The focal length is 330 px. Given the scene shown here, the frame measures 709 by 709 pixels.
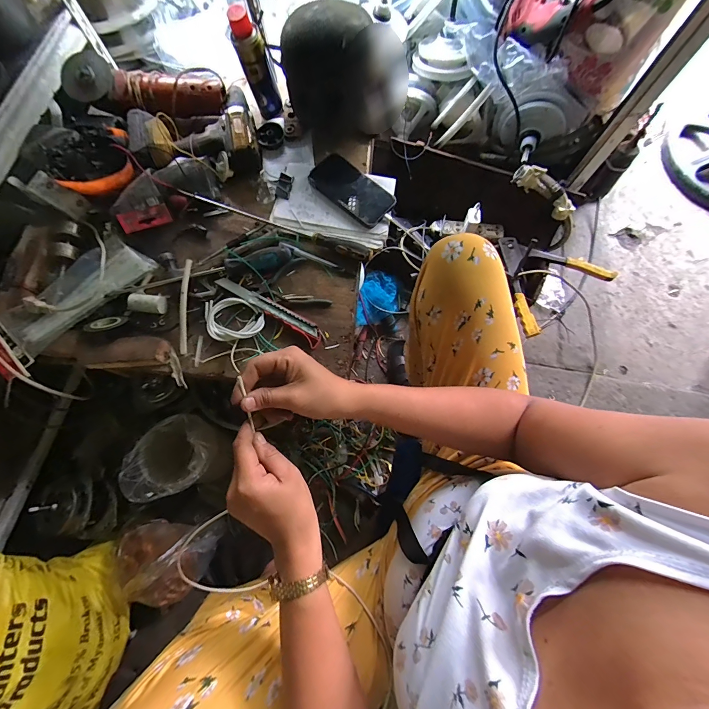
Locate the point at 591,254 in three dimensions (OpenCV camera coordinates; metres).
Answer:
(0.706, -0.297, 0.984)

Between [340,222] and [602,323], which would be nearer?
[340,222]

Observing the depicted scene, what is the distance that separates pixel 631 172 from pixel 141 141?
52.23 inches

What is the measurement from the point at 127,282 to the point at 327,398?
1.504 feet

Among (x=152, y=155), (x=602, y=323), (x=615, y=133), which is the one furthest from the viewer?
(x=602, y=323)

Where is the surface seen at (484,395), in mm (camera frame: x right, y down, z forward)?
(155, 49, 394)

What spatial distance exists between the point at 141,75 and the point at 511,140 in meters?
0.754

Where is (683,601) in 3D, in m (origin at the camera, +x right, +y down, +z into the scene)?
(0.160, 0.120, 0.160)

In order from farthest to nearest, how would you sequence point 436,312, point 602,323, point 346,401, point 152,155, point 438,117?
point 602,323 → point 438,117 → point 152,155 → point 436,312 → point 346,401

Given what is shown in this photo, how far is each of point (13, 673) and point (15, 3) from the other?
1111 millimetres

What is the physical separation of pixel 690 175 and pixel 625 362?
686 millimetres

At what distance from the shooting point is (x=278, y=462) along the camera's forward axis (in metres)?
0.338

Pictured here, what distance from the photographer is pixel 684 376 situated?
868 millimetres

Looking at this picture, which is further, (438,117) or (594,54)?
(438,117)

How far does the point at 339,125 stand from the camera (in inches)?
25.50

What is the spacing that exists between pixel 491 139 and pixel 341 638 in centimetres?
98.2

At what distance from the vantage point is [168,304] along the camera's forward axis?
570mm

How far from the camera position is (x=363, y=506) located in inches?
30.67

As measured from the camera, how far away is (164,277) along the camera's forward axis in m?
0.591

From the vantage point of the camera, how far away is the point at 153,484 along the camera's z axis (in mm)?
637

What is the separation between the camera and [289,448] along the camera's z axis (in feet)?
2.632

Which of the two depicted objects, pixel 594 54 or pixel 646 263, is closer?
pixel 594 54

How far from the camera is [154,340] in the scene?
51.8 centimetres
